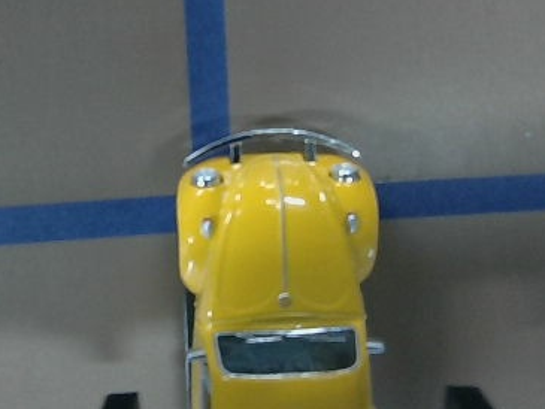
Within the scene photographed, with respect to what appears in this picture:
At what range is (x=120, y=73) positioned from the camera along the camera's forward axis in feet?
0.568

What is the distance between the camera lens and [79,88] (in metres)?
0.173

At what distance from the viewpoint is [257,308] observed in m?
0.150

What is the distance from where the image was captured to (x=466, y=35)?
182 millimetres

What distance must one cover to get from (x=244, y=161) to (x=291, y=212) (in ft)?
0.064

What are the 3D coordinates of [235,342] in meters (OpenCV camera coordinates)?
(-0.008, 0.029, 0.148)

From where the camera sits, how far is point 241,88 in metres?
0.177

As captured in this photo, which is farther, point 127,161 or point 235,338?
point 127,161

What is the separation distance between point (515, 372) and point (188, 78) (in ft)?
0.402

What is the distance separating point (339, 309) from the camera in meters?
0.150

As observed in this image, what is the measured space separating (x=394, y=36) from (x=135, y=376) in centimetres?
11.4

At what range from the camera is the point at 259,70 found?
0.177m

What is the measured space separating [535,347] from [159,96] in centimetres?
12.5

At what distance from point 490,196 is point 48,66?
121mm

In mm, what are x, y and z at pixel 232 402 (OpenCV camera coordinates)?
(-8, 41, 144)

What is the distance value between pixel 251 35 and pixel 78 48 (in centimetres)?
4.4

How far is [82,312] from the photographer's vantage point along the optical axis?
0.183 m

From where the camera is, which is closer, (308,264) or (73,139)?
(308,264)

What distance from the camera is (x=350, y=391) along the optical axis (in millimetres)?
146

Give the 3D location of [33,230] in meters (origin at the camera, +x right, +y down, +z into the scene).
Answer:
(-0.062, 0.007, 0.178)

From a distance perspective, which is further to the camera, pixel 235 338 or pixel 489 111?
pixel 489 111
